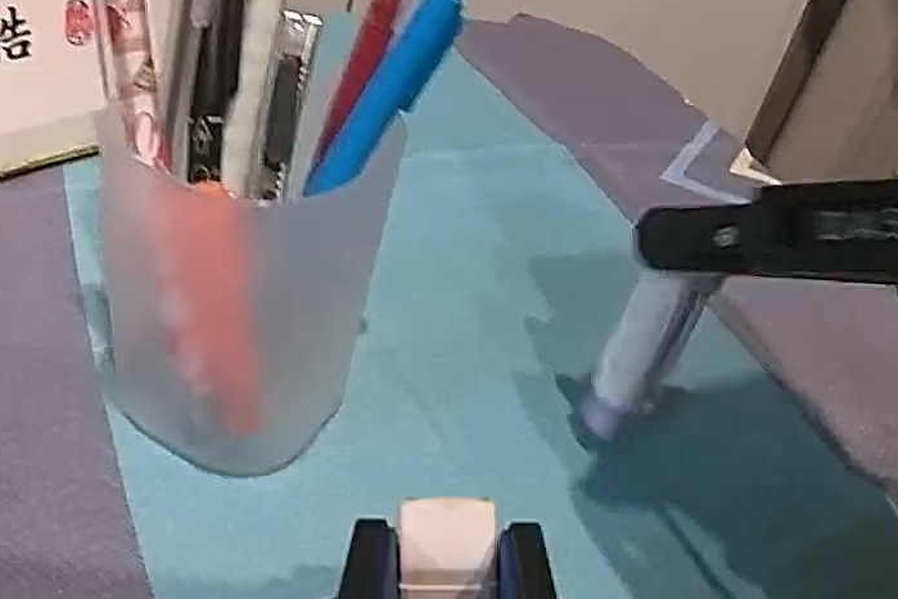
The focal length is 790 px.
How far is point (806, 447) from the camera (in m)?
0.287
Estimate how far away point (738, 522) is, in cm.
25.0
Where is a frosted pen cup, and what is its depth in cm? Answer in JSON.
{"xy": [235, 301], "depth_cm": 17.5}
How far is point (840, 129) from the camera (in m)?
0.898
